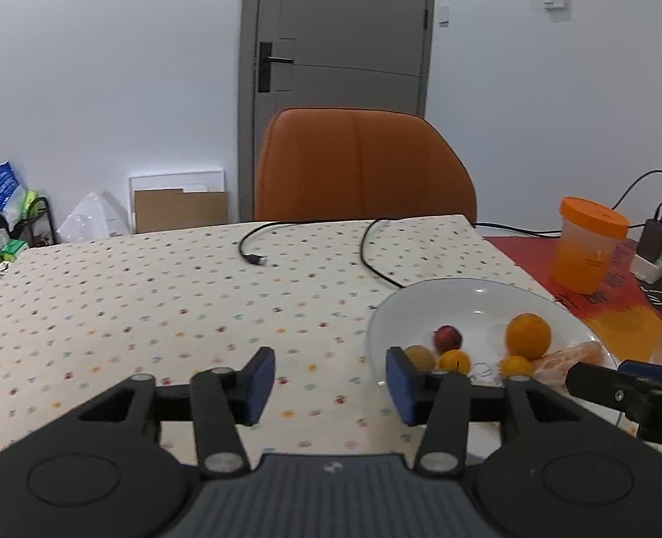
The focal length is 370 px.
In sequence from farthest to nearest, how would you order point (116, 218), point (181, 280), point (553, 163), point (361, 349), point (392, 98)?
point (392, 98) → point (116, 218) → point (553, 163) → point (181, 280) → point (361, 349)

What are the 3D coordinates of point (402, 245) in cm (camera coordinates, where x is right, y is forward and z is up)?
(9.3, 47.4, 3.0)

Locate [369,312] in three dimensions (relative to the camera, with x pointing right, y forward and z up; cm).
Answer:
(3.6, 34.1, -4.1)

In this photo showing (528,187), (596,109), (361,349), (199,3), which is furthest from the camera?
(199,3)

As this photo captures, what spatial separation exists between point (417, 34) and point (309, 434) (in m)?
1.79

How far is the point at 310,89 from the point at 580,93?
3.678 ft

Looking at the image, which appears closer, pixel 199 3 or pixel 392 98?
pixel 199 3

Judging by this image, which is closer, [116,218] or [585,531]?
[585,531]

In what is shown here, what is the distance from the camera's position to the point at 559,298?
1.278 feet

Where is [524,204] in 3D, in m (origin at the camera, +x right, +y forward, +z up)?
(0.636, 1.083, 0.213)

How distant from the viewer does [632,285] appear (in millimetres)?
435

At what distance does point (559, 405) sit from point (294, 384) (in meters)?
0.21

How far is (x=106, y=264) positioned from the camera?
39.5cm

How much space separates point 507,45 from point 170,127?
141.1 centimetres

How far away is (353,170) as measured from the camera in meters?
0.70

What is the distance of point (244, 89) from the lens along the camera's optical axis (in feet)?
4.70

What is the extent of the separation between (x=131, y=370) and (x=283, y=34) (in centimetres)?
155.2

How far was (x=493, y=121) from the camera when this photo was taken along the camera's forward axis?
3.848ft

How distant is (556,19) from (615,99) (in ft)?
1.09

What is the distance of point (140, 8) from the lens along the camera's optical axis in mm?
1143

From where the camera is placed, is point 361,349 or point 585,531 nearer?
point 585,531

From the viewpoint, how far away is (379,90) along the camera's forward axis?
5.142 feet

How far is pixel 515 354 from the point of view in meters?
0.27
